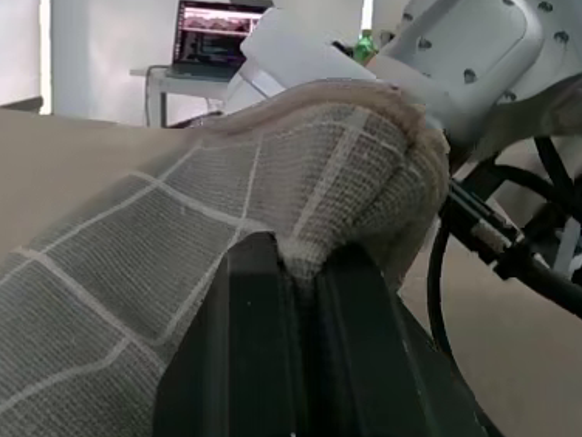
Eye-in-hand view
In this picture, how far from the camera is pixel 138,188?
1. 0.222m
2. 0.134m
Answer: 2. 0.134m
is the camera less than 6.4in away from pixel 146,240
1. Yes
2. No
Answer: 1. Yes
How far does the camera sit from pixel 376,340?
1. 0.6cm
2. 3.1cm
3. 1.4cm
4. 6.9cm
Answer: 4. 6.9cm
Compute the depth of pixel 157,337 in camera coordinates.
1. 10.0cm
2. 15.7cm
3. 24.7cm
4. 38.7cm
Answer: 1. 10.0cm
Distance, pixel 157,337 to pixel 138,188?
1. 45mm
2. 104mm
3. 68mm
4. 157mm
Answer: 1. 45mm
